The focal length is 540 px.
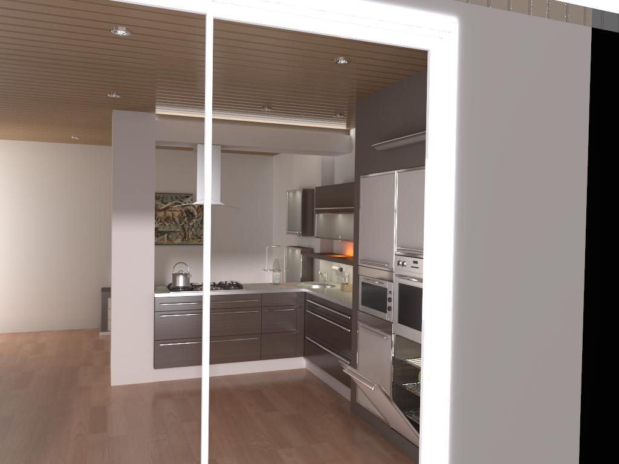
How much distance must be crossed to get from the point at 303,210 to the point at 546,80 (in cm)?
423

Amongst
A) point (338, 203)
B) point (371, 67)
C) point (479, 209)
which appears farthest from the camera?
point (338, 203)

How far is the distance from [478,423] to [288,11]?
6.90ft

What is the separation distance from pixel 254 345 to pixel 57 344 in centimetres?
292

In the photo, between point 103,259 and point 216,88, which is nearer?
point 216,88

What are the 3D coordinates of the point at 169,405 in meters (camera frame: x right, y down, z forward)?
(-1.24, 1.54, 4.74)

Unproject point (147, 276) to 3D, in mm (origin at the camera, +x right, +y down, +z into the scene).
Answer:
(-1615, 444, 5353)

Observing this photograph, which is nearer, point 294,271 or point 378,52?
point 378,52

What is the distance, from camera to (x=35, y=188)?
7597 mm

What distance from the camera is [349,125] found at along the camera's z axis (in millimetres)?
5857

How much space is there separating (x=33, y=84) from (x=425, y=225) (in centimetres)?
342

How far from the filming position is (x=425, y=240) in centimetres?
255

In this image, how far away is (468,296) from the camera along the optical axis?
8.44 ft

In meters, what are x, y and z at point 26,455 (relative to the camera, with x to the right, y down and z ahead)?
(-1.96, 1.55, 3.72)

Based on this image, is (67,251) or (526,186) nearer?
(526,186)

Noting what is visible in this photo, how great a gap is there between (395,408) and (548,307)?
46.7 inches

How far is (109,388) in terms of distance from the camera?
519cm

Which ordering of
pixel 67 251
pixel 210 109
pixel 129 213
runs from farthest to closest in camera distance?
1. pixel 67 251
2. pixel 129 213
3. pixel 210 109

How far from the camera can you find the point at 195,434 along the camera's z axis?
13.5 ft

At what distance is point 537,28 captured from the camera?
105 inches

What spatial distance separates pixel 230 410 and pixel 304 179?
3.37 metres

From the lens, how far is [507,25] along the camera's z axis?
8.56 feet

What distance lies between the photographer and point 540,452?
276 centimetres
